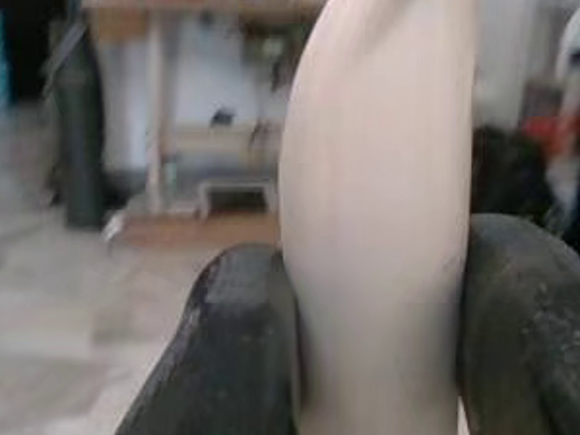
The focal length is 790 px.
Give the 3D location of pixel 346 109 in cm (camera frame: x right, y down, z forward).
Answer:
(0.6, -1.1, 8.1)

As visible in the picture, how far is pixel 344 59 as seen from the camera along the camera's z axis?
79mm

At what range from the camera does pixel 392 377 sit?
0.089 m

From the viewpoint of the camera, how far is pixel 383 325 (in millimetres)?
86

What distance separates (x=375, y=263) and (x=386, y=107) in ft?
0.054

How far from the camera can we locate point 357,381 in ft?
0.293

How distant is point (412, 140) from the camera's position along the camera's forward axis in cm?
8.3

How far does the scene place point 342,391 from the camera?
0.091 m

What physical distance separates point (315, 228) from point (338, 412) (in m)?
0.023

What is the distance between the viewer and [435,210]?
0.085 m

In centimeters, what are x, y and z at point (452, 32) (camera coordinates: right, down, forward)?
(1.6, -1.9, 8.1)

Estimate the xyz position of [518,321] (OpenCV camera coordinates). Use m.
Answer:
(0.021, 0.009, 0.072)

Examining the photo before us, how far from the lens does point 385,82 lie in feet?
0.262

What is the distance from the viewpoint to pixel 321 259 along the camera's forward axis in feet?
0.282
